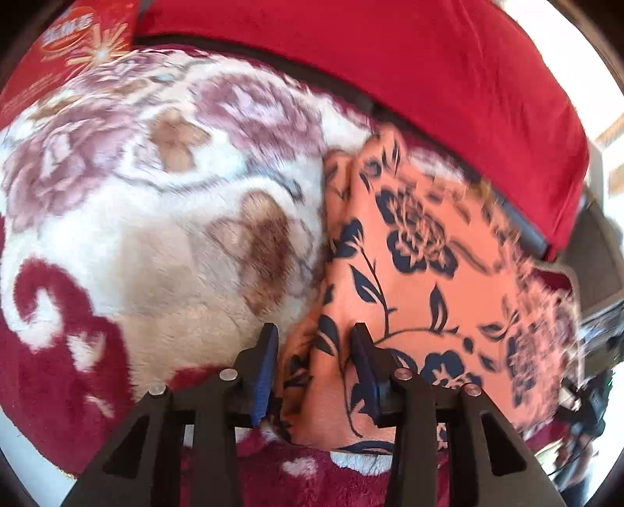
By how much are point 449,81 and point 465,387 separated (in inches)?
20.92

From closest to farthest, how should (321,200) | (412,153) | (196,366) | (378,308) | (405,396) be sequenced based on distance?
(405,396)
(196,366)
(378,308)
(321,200)
(412,153)

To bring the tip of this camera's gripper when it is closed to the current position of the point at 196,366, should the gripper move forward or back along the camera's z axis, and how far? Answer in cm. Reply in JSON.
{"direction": "back", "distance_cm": 3.7}

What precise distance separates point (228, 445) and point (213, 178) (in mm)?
133

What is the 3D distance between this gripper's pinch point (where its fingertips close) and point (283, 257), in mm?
42

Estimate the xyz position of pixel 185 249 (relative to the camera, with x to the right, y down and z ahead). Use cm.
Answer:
(-6.1, -0.8, 10.6)

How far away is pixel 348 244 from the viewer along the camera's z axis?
4.78 inches

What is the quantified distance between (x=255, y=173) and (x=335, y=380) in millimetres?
130

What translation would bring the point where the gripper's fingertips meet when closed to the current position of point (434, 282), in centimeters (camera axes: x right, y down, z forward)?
(8.1, -2.3, 1.0)

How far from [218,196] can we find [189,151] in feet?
0.133

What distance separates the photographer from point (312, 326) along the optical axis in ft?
0.367

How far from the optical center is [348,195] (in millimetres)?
145

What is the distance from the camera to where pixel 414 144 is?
0.998 ft

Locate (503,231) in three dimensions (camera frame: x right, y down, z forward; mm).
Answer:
(214, -37, 198)

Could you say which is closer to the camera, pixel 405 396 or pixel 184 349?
pixel 405 396

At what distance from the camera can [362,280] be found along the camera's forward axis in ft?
0.391

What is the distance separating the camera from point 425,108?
0.335 m

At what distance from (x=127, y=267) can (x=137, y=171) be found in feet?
0.188

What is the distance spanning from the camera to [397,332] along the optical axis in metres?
0.119

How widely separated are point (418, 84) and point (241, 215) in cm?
42.8

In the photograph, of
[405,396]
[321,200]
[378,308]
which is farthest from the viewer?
[321,200]

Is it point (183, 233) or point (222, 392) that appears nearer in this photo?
point (222, 392)

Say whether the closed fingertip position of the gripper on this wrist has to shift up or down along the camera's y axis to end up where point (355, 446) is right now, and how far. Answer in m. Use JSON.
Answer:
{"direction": "down", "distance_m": 0.050}

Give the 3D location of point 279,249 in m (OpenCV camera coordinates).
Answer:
(-0.017, -0.009, 0.135)

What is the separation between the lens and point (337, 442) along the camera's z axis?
0.085 m

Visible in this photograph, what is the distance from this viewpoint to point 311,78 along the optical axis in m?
0.318

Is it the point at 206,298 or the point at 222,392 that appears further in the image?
the point at 206,298
